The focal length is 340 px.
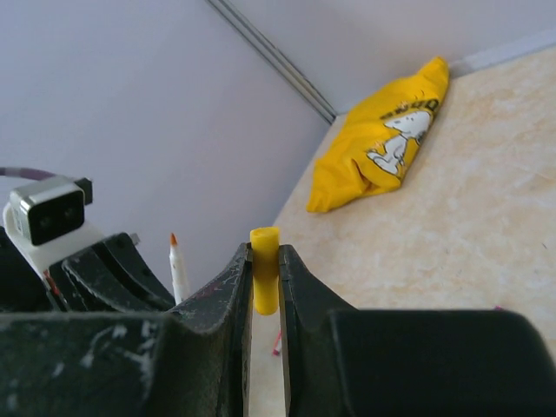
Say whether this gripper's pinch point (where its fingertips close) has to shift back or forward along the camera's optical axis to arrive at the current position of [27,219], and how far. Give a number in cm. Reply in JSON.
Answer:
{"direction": "forward", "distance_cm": 8.4}

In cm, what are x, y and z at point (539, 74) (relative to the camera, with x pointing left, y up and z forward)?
(-38.4, 20.2, 49.5)

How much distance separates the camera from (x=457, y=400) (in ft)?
0.098

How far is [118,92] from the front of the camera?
735 mm

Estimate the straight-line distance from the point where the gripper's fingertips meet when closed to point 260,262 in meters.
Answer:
0.007

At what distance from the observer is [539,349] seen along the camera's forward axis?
0.033 metres

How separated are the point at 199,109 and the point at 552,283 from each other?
0.743 metres

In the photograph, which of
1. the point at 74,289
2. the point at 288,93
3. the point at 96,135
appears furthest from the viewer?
the point at 288,93

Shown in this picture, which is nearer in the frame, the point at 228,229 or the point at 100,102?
the point at 100,102

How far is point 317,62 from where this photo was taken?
85.8 cm

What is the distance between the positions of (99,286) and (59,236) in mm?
56

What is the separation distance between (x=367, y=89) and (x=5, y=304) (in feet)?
2.677

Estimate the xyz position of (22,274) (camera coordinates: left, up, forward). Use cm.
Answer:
(21.7, -5.3, 28.6)

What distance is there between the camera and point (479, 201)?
1.461ft

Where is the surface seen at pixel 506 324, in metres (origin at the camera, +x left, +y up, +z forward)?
(-0.024, -0.012, 0.035)

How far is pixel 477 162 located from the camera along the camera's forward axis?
48.6 cm

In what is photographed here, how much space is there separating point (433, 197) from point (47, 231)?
1.584 feet

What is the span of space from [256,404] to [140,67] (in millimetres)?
720

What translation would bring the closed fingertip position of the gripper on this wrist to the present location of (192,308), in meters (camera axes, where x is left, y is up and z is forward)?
(0.018, -0.004, -0.064)

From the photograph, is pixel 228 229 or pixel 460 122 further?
pixel 228 229

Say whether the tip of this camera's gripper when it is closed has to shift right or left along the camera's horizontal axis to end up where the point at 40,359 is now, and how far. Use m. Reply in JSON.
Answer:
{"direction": "left", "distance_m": 0.018}

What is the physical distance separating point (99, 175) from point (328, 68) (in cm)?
59.8

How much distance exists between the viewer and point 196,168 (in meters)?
0.819

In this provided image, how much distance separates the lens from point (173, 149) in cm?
79.2

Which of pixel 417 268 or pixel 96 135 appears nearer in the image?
pixel 417 268

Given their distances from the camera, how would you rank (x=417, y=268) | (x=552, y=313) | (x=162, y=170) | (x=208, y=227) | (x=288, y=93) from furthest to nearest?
(x=288, y=93), (x=208, y=227), (x=162, y=170), (x=417, y=268), (x=552, y=313)

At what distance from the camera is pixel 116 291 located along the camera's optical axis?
246mm
